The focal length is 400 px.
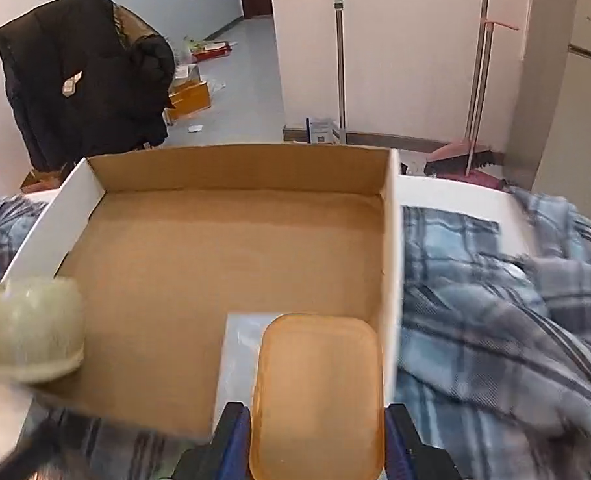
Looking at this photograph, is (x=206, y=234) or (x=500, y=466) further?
(x=206, y=234)

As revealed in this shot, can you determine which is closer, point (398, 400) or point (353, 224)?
point (398, 400)

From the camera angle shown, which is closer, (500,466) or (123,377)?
(500,466)

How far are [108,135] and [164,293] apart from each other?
4.193ft

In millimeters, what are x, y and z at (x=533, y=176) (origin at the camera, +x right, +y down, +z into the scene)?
(721, -223, 1064)

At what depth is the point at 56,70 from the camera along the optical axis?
1.121 metres

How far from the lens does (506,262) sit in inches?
8.66

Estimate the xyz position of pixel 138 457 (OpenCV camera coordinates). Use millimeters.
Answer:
(-81, 105, 167)

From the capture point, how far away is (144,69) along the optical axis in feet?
3.893

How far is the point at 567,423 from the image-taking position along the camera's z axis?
131mm

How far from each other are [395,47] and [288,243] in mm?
1341

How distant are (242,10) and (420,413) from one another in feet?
14.470

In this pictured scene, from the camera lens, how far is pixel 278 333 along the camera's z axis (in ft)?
0.420

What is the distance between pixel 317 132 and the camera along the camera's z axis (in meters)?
1.659

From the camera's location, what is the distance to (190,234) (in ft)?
0.870

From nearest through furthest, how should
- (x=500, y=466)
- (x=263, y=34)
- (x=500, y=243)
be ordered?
(x=500, y=466)
(x=500, y=243)
(x=263, y=34)

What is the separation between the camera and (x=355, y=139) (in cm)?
165.0

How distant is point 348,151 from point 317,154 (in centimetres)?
2.0

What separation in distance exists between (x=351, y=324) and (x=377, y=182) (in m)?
0.150

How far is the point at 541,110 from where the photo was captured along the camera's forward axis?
996 millimetres

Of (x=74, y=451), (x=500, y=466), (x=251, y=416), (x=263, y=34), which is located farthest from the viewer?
(x=263, y=34)

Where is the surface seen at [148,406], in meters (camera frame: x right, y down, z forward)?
(-0.078, 0.083, 0.184)

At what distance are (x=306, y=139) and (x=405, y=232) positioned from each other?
1.533m
